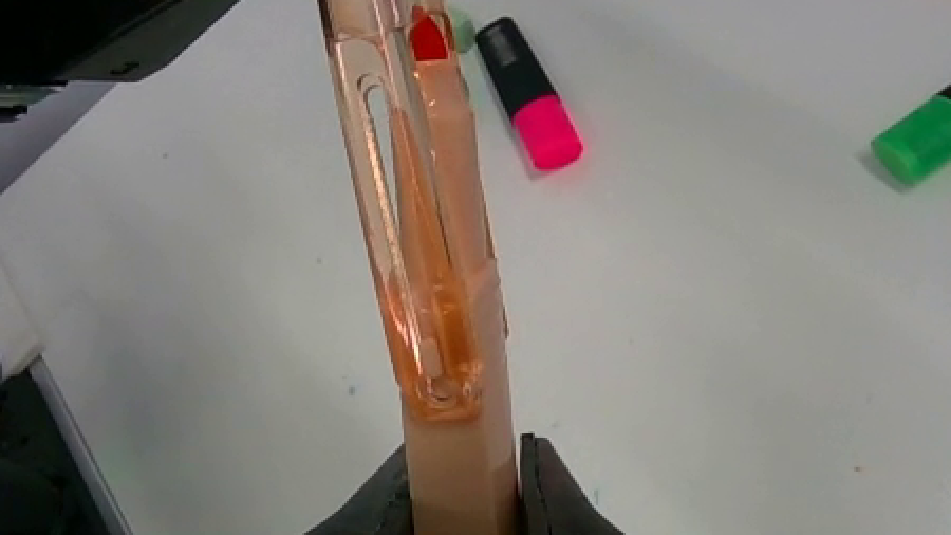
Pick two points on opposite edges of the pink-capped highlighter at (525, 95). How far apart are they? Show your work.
Actual size ~ 2.6 cm
Edge pixels: (503, 107), (550, 83)
Size in the image = sqrt((550 - 503)**2 + (107 - 83)**2) = 53 px
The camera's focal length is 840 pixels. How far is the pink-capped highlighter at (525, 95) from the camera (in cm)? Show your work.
Depth = focal length * actual size / size in the image = 840 * 2.6 / 53 = 41.2 cm
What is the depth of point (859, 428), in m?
0.31
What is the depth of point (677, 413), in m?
0.34
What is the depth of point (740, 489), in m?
0.32
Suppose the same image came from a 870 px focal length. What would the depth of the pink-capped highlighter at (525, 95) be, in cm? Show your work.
Depth = focal length * actual size / size in the image = 870 * 2.6 / 53 = 42.7 cm
